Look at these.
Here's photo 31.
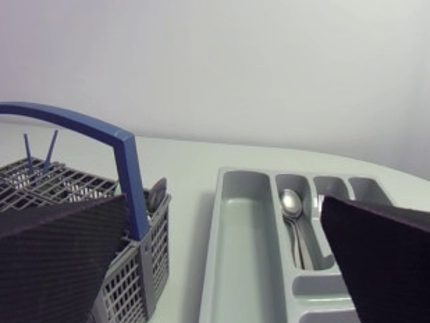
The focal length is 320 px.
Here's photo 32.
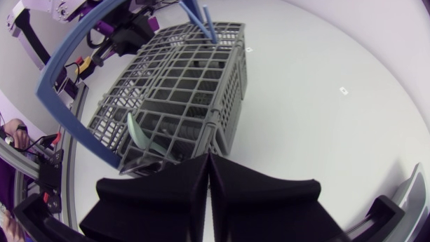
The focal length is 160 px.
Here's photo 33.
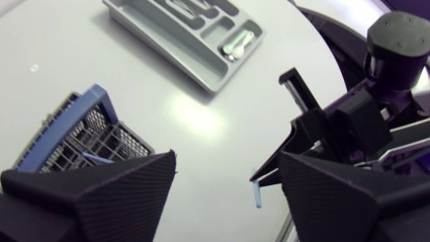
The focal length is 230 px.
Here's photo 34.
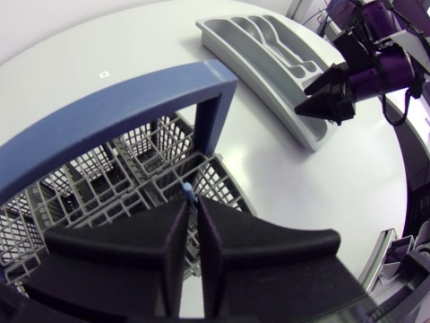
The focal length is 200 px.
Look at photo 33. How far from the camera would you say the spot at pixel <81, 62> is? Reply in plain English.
The spot at pixel <81, 62> is at a depth of 0.421 meters.
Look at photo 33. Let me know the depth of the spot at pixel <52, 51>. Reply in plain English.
The z-distance from the camera to the spot at pixel <52, 51> is 0.405 meters.
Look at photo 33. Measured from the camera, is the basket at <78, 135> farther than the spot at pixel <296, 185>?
yep
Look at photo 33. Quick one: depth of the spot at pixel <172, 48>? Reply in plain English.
The spot at pixel <172, 48> is at a depth of 0.510 meters.
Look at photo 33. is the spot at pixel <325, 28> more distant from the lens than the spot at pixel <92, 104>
yep
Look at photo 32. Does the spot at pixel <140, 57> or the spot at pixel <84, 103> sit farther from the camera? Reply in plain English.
When the spot at pixel <140, 57> and the spot at pixel <84, 103> are compared by camera distance, the farther is the spot at pixel <84, 103>.
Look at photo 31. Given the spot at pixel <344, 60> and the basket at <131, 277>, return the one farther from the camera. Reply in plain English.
Of the spot at pixel <344, 60> and the basket at <131, 277>, the camera is farther from the spot at pixel <344, 60>.
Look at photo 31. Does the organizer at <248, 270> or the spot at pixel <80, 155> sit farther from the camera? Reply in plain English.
Between the organizer at <248, 270> and the spot at pixel <80, 155>, the one lying at greater depth is the spot at pixel <80, 155>.
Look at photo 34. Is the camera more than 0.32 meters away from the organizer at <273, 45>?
yep
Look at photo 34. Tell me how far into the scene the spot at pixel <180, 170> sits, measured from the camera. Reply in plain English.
The depth of the spot at pixel <180, 170> is 0.155 meters.
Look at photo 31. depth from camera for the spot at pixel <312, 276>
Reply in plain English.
Relative to the camera, the spot at pixel <312, 276> sits at a depth of 0.323 meters.
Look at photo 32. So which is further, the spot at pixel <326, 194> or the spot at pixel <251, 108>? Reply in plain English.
Looking at the spot at pixel <326, 194> and the spot at pixel <251, 108>, the one further back is the spot at pixel <251, 108>.
